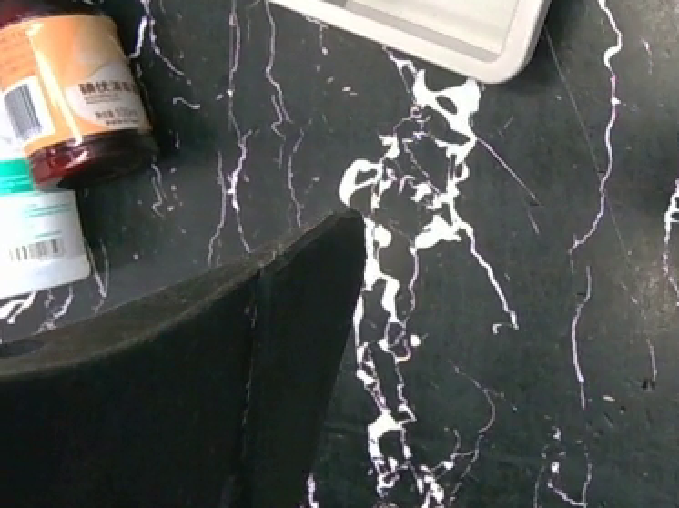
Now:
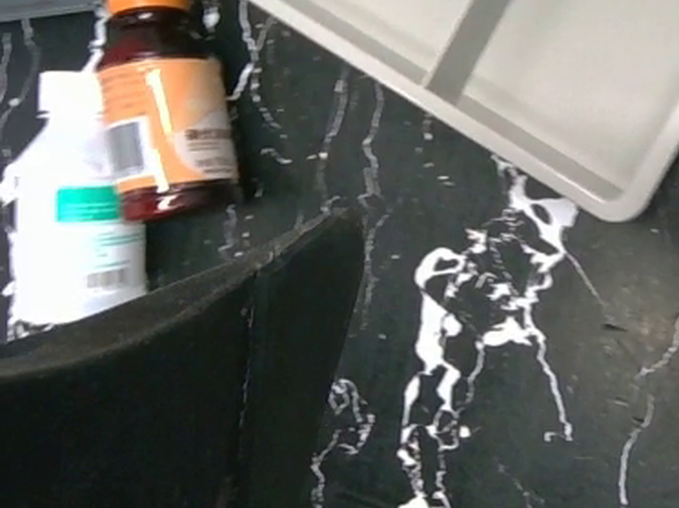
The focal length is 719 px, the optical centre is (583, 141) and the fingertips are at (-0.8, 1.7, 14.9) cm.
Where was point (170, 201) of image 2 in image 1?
[75, 156]
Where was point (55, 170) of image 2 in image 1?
out of view
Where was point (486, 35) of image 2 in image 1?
out of view
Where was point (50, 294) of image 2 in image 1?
out of view
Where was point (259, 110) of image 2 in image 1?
[162, 61]
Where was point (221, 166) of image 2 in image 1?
[126, 117]
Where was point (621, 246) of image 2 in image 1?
[529, 120]
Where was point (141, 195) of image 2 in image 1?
[45, 155]
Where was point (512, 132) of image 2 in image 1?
[394, 21]
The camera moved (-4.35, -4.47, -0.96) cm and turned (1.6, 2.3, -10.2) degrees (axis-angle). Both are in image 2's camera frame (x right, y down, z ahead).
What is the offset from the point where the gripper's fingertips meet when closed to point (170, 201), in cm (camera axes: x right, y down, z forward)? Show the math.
In image 1: (75, 156)
Lens distortion: small
With the camera's turn undone = (75, 156) rotated by (-1.6, -2.3, 10.2) degrees = (35, 81)
Shift in x = 35 - 170 = -135 px
Pixels from centre = 35 - 583 = -548 px
Depth = (focal length × move right - pixels from centre × move ahead) / shift = (719 × (-4.35) - (-548) × (-0.96)) / (-135) = (-3127.65 - 526.08) / (-135) = -3653.73 / (-135) = 27.1 cm
Right of the camera ≈ -15.8 cm
Down from the camera ≈ 2.3 cm
From the fingertips = (right, down, depth) - fingertips = (-15.8, 2.3, 27.1) - (-0.8, 1.7, 14.9) = (-15.0, 0.6, 12.2) cm
If I closed now, would that point be between the fingertips? no
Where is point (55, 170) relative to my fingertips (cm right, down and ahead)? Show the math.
In image 1: out of view, so can't triangulate
Estimated depth ≈ 27.7 cm
Right of the camera ≈ -20.7 cm
Down from the camera ≈ 1.1 cm
From the fingertips = (right, down, depth) - fingertips = (-20.7, 1.1, 27.7) - (-0.8, 1.7, 14.9) = (-19.9, -0.6, 12.8) cm
If I closed now, would that point be between the fingertips? no
